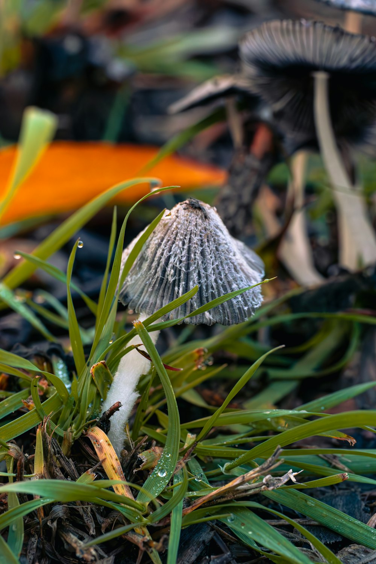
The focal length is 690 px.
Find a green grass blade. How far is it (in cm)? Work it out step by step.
Location: (173, 424)
Edge pixels: (138, 321), (160, 491)
Span in pixels = sqrt((160 - 138)**2 + (491 - 321)**2) = 171 px
Real span ~ 3.4 cm
Distance from the camera = focal length * real span / span in pixels = 690 * 3.4 / 171 = 13.7 cm
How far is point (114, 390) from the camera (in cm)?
15.0
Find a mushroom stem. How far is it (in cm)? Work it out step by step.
Location: (126, 389)
Edge pixels: (117, 453), (146, 316)
Span in pixels = sqrt((146 - 117)**2 + (453 - 316)**2) = 140 px
Real span ~ 3.0 cm
Distance from the camera = focal length * real span / span in pixels = 690 * 3.0 / 140 = 14.8 cm
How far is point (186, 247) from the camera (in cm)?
14.3
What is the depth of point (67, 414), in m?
0.15
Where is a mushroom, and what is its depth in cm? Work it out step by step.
Location: (172, 277)
Edge pixels: (109, 437), (220, 218)
Span in pixels = sqrt((220 - 109)**2 + (437 - 218)**2) = 246 px
Real span ~ 5.1 cm
Distance from the camera = focal length * real span / span in pixels = 690 * 5.1 / 246 = 14.3 cm
